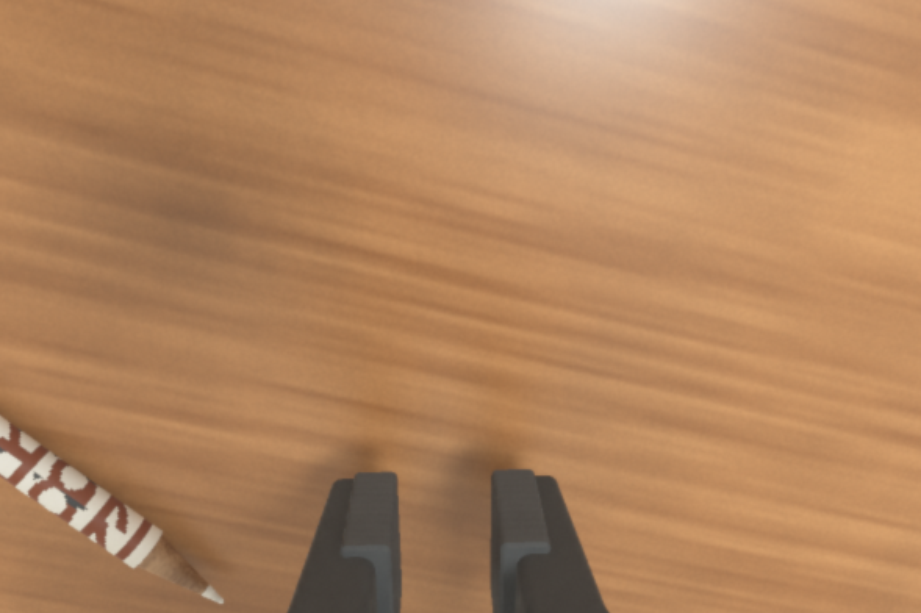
How far are the tips of the gripper jaws from the surface at (533, 260) (centimetres)?
Answer:
around 4.8 cm
Robot: what's my move to the surface at (221, 33) in my own frame, on all axes (centimetres)?
Answer:
3.3 cm left, 7.8 cm up, 1.6 cm forward
